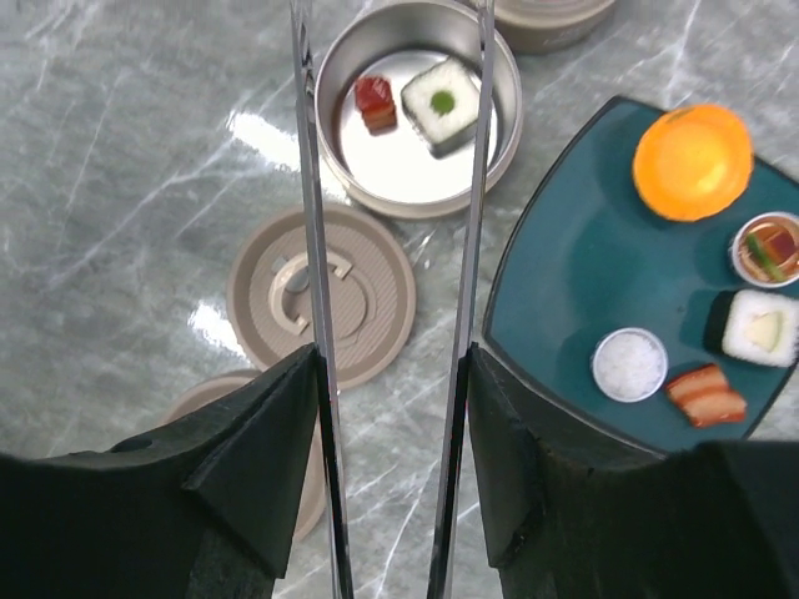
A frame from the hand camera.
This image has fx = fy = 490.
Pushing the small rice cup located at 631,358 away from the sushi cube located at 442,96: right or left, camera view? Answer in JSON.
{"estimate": "right"}

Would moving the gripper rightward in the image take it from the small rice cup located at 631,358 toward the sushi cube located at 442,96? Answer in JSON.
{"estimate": "no"}

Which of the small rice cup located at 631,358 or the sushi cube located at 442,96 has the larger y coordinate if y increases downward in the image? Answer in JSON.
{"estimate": "the small rice cup"}

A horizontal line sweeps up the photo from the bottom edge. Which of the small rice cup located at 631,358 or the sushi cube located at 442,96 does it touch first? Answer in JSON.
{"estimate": "the small rice cup"}

